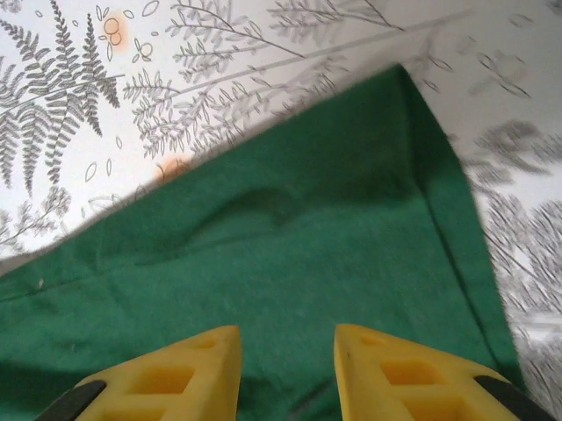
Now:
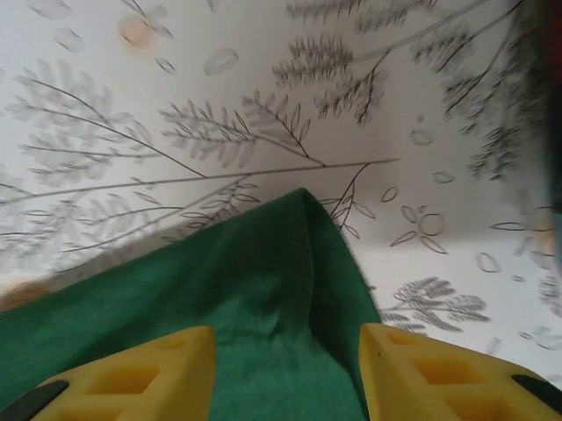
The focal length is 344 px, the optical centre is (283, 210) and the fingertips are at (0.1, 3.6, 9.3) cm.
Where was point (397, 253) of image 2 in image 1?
[477, 101]
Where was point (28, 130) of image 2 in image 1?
[178, 43]
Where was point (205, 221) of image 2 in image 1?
[305, 94]
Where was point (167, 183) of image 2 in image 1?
[274, 67]
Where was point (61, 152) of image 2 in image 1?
[199, 55]
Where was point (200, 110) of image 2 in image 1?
[298, 2]
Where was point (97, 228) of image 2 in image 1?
[223, 112]
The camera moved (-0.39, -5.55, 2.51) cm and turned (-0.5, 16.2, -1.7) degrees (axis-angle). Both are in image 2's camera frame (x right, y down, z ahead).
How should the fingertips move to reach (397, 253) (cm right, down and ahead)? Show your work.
Match in image 1: (477, 101)
Lens distortion: small
Without the rotation = (477, 101) rotated by (0.5, -16.2, 1.7) degrees = (367, 113)
Parallax in y = 113 − 253 = -140 px
Pixels from centre = 113 − 210 = -97 px
Depth = (focal length × move down − pixels from centre × move ahead) / parallax = (344 × (-5.55) − (-97) × 2.51) / (-140) = (-1909.2 − (-243.47)) / (-140) = -1665.73 / (-140) = 11.9 cm
Right of the camera = (x − centre x) × depth / focal length = (397 − 283) × 11.9 / 344 = 3.9 cm
Down from the camera = (y − centre y) × depth / focal length = (253 − 210) × 11.9 / 344 = 1.5 cm
Offset = (right, down, depth) − fingertips = (3.9, 1.5, 11.9) − (0.1, 3.6, 9.3) = (3.8, -2.1, 2.6) cm
Would closing now pinch that exact spot? no
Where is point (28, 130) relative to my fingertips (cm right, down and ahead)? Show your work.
Match in image 1: (178, 43)
Lens distortion: small
Without the rotation = (178, 43) rotated by (0.5, -16.2, 1.7) degrees = (64, 10)
Parallax in y = 10 − 130 = -120 px
Pixels from centre = 10 − 210 = -200 px
Depth = (focal length × move down − pixels from centre × move ahead) / parallax = (344 × (-5.55) − (-200) × 2.51) / (-120) = (-1909.2 − (-502)) / (-120) = -1407.2 / (-120) = 11.7 cm
Right of the camera ≈ -8.8 cm
Down from the camera ≈ -2.8 cm
Offset = (right, down, depth) − fingertips = (-8.8, -2.8, 11.7) − (0.1, 3.6, 9.3) = (-8.9, -6.4, 2.4) cm
Would closing now pinch that exact spot? no
